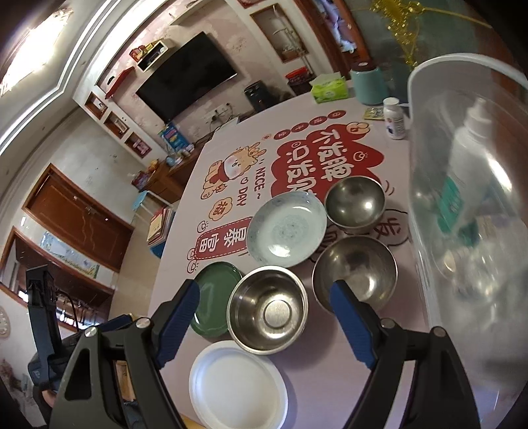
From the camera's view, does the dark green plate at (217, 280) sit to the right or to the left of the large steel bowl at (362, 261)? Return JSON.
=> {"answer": "left"}
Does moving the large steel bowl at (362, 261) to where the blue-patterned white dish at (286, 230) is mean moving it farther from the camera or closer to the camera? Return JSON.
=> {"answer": "farther"}
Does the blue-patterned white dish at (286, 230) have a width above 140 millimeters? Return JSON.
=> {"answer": true}
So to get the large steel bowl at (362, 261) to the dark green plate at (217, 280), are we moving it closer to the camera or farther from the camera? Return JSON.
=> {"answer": "farther"}
